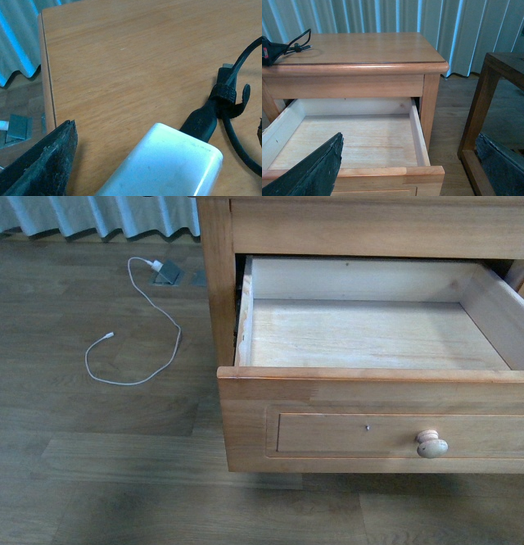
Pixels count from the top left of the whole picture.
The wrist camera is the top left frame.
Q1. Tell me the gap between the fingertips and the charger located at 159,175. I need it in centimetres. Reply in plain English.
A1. The separation between the fingertips and the charger located at 159,175 measures 1.9 centimetres.

